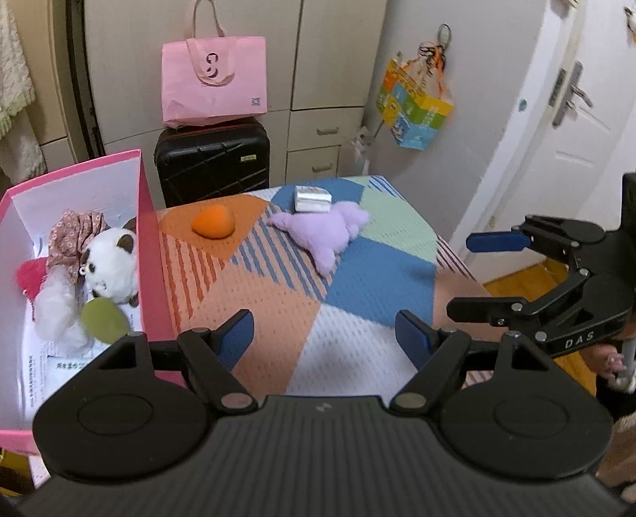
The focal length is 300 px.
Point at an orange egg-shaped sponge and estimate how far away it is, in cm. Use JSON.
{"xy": [215, 223], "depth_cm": 33.5}
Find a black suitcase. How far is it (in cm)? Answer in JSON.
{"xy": [219, 160], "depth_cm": 81.0}
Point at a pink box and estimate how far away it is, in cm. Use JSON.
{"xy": [111, 185], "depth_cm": 28.6}
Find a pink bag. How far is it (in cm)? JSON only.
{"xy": [213, 79], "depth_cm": 72.3}
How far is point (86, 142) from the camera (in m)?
0.57
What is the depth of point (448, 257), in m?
0.39
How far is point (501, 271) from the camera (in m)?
1.25
